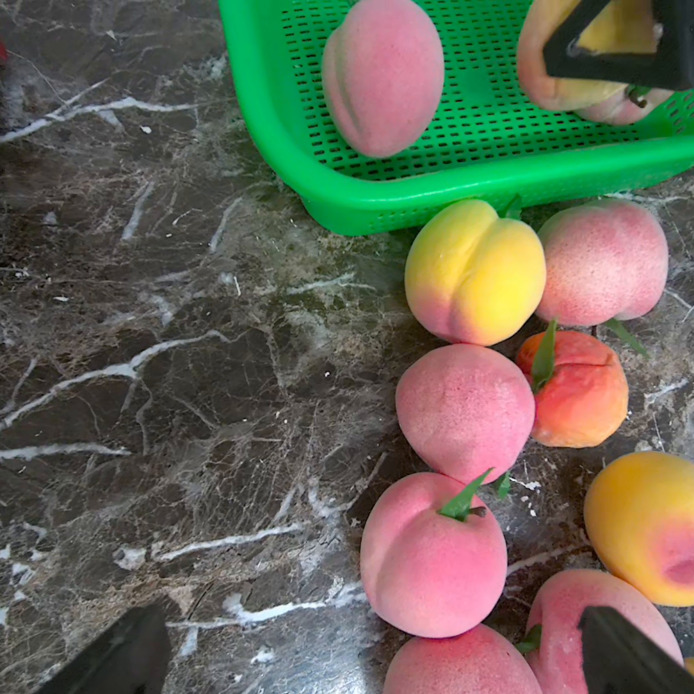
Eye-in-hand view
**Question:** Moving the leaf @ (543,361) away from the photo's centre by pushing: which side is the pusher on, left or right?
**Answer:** left

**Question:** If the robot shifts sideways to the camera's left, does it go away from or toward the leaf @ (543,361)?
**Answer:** away from

